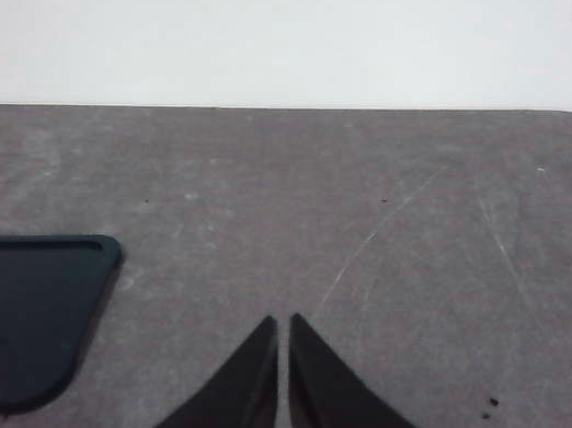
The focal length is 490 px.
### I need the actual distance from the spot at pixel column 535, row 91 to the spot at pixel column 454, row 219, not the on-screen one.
14.2 in

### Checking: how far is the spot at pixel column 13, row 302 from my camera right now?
12.6 in

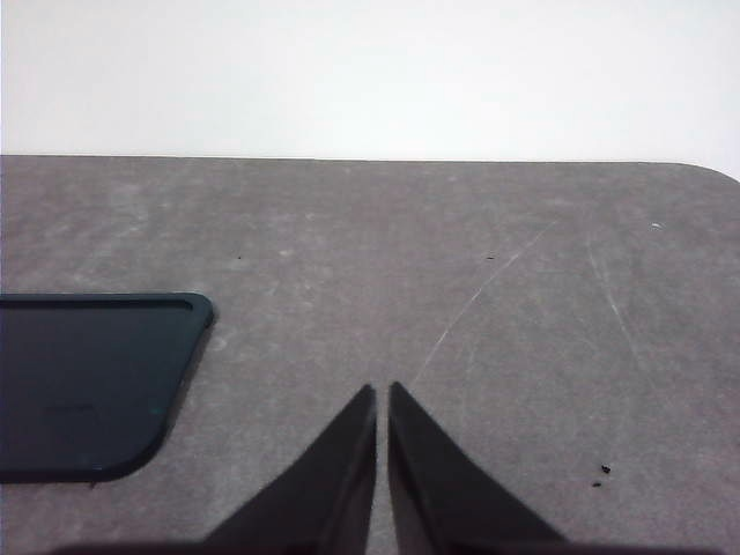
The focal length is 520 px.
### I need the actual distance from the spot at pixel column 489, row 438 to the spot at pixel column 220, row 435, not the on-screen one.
5.7 in

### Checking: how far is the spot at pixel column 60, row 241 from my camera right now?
18.5 in

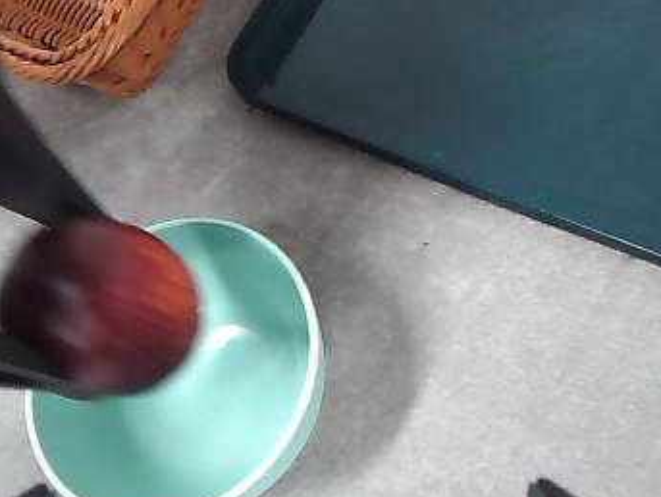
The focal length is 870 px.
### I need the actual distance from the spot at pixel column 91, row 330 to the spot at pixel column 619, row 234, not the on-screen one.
8.1 in

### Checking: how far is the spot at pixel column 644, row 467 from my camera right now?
12.0 in

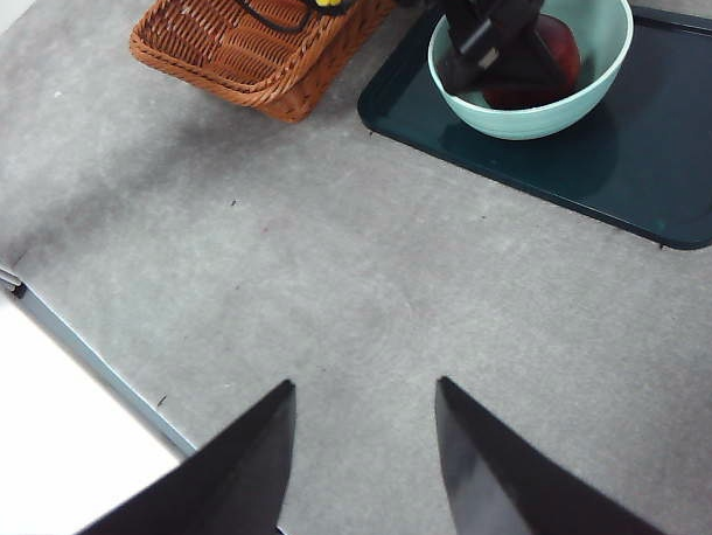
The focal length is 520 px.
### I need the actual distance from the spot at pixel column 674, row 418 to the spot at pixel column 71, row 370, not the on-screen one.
15.5 in

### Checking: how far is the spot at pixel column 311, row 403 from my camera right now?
12.8 in

